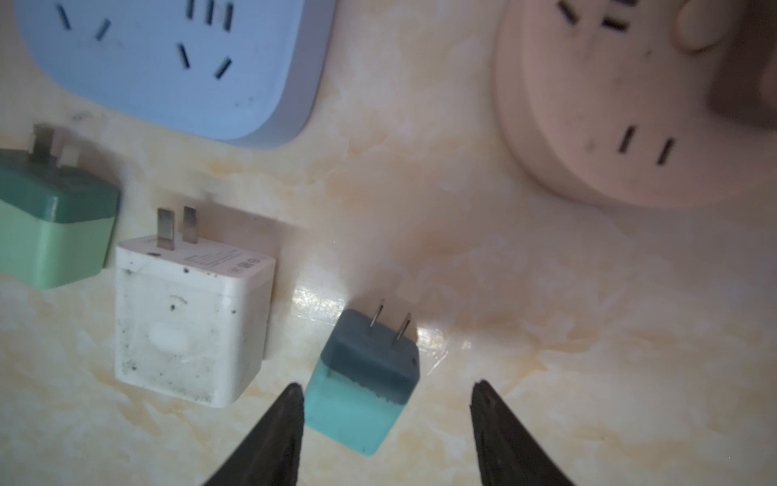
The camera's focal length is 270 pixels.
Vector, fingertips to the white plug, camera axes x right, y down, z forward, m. (-0.076, -0.021, 0.012)
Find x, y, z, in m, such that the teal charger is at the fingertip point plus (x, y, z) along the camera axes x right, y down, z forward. (-0.009, 0.006, 0.016)
